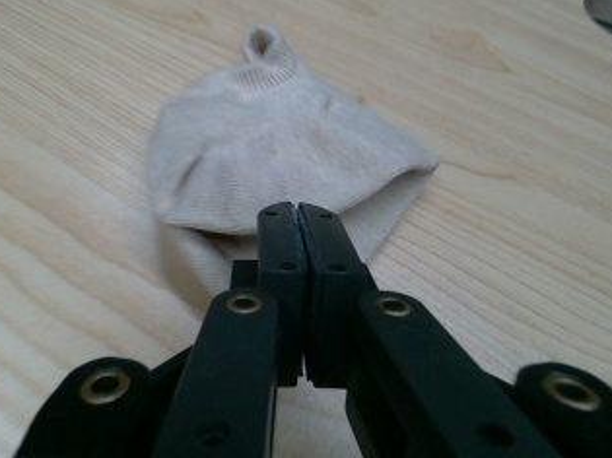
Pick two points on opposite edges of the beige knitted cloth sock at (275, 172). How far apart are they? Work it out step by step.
True span ~ 8.3 cm
Edge pixels: (183, 288), (339, 92)
Span in pixels = sqrt((339 - 183)**2 + (288 - 92)**2) = 251 px
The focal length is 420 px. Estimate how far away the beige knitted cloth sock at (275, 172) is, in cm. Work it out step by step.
Distance from the camera = focal length * true span / span in pixels = 420 * 8.3 / 251 = 13.9 cm
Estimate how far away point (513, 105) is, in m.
0.18
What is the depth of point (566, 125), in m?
0.18
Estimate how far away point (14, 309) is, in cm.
11.9
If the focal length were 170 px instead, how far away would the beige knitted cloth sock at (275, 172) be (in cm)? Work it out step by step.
Distance from the camera = focal length * true span / span in pixels = 170 * 8.3 / 251 = 5.6 cm
